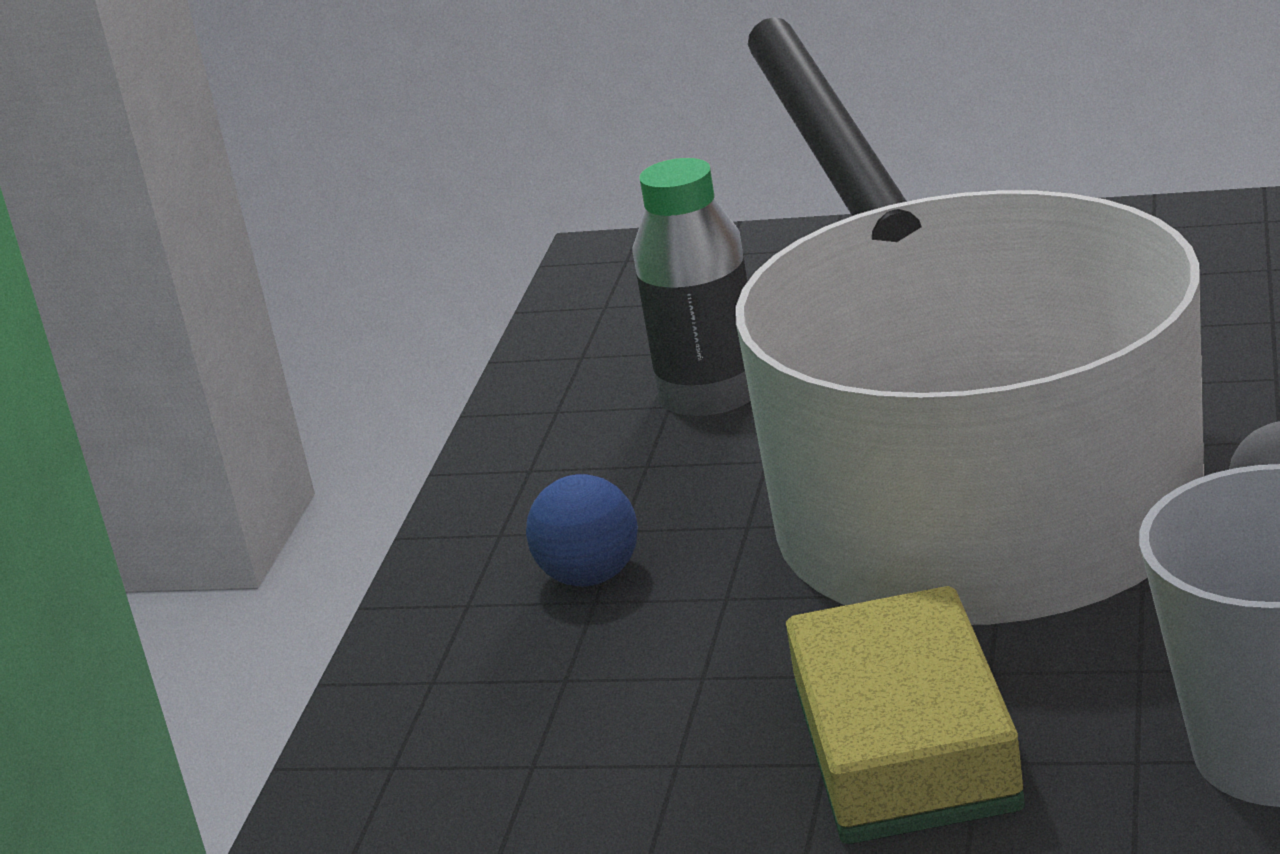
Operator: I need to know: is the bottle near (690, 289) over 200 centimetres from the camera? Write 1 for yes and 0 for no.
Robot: 0
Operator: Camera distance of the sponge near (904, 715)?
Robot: 76.5 centimetres.
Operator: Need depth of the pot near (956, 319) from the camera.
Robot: 97.9 centimetres.
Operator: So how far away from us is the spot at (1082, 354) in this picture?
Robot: 96.7 centimetres.
